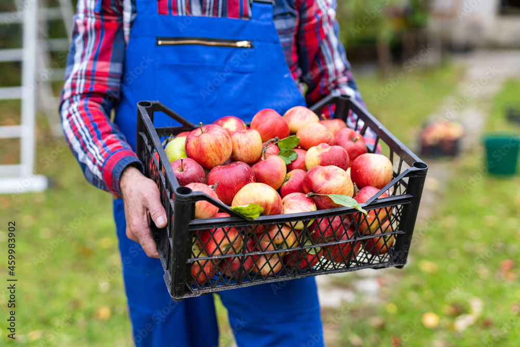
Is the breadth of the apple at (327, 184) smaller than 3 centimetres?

no

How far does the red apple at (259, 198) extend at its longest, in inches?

2.7

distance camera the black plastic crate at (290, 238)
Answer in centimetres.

92.9

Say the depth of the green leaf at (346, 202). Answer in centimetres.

91.4

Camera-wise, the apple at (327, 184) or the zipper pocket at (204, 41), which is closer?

apple

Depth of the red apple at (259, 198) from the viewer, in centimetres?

92.6

